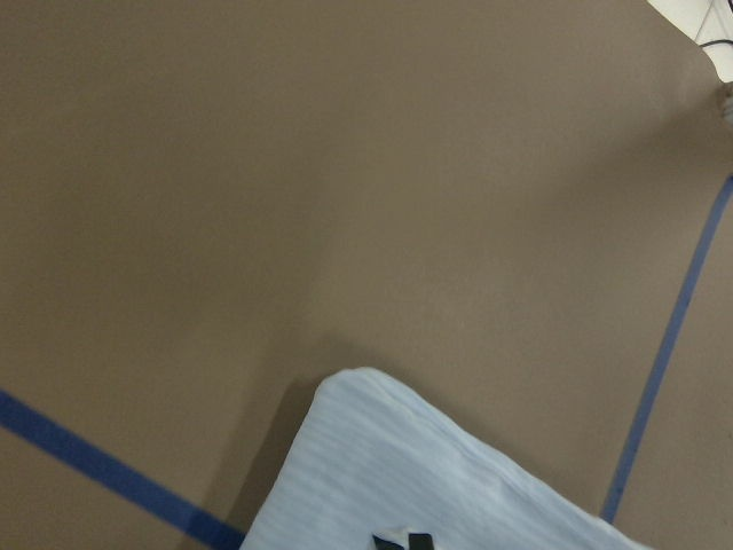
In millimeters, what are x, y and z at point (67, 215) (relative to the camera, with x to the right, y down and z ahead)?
(-117, -24, 207)

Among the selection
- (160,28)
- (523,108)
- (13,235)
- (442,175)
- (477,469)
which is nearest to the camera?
(13,235)

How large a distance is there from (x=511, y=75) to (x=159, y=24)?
7.44 inches

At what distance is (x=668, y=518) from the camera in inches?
12.01

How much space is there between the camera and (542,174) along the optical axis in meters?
0.305

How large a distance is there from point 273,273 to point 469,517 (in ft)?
0.466

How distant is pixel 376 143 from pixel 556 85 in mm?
130

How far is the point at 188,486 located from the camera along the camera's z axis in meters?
0.210

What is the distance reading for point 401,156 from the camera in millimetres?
270

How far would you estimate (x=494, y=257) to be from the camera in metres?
0.283

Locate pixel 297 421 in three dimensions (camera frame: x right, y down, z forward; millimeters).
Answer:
(-30, 62, 231)

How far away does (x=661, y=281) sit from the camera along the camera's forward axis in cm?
33.1

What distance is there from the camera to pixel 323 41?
0.262m

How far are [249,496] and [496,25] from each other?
0.280 metres

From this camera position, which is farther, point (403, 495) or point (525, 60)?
point (525, 60)

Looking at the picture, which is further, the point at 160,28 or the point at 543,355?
the point at 543,355

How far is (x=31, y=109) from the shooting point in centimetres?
20.7

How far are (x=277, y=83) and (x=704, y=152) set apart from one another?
298mm

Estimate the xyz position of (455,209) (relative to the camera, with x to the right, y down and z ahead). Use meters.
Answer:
(0.046, -0.036, 0.278)

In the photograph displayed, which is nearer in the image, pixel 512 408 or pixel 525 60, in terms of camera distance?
pixel 512 408

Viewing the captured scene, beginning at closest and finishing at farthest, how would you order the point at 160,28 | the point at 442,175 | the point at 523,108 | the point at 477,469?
the point at 160,28 → the point at 477,469 → the point at 442,175 → the point at 523,108

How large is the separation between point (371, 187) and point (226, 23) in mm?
100

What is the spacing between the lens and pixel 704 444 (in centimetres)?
32.5
